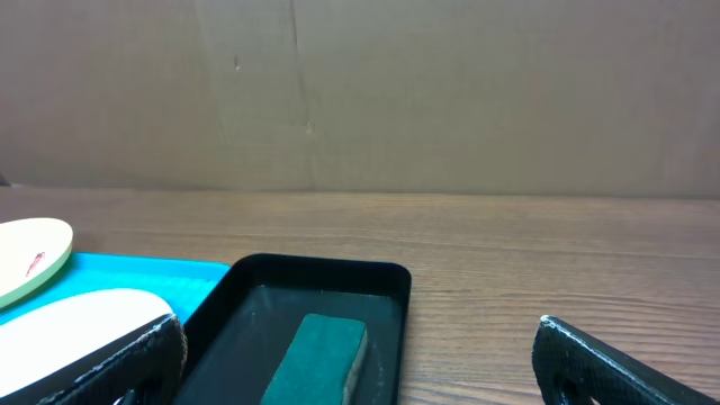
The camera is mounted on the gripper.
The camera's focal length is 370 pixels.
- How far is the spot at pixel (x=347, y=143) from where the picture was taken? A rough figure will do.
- 61 cm
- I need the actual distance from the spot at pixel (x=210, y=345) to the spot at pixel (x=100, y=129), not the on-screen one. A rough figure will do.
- 57 cm
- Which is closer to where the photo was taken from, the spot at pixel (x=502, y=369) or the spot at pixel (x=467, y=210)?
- the spot at pixel (x=502, y=369)
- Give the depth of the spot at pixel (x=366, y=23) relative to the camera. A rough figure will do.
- 52 cm
